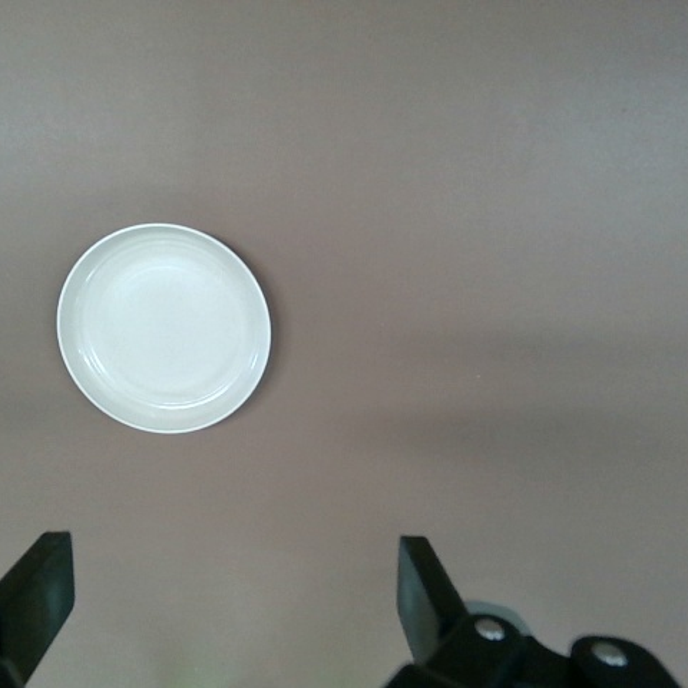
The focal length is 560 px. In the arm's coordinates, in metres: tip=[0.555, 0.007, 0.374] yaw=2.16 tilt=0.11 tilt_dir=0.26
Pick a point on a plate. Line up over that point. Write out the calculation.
Plate: at (164, 318)
Spot straight below the gripper: (275, 323)
Error right in the image ≈ -0.106 m
Error up in the image ≈ 0.006 m
Image right, in the arm's axes = (cos(yaw), sin(yaw)) = (cos(2.16), sin(2.16)) = (-0.556, 0.831)
Image up, in the arm's axes = (-sin(yaw), cos(yaw)) = (-0.831, -0.556)
Move = error right × image right + error up × image up = -0.106 × (-0.556, 0.831) + 0.006 × (-0.831, -0.556) = (0.054, -0.091) m
Goal = tip + move = (0.555, 0.007) + (0.054, -0.091) = (0.609, -0.084) m
Length of the move = √(0.054² + (-0.091)²) = 0.106 m
Lined up before the move (within 0.02 m)? 0.106 ≥ 0.02, so no
